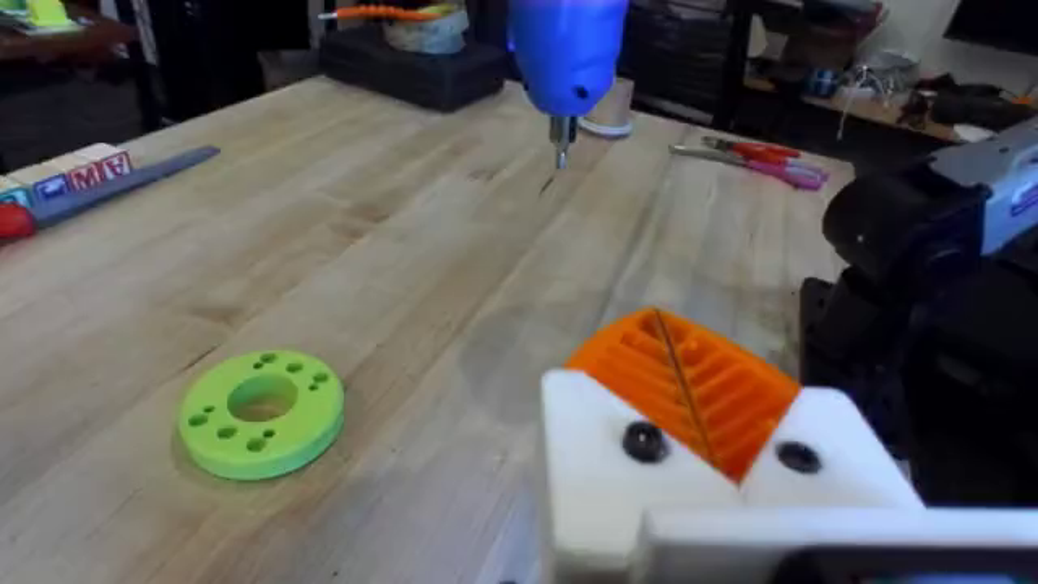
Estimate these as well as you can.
> How far away from the viewer does the small black screw @ (643, 437) sit? Answer in meters.
0.111 meters.
> How wide does the lime-green disc measure? Answer in meters.
0.087 meters.
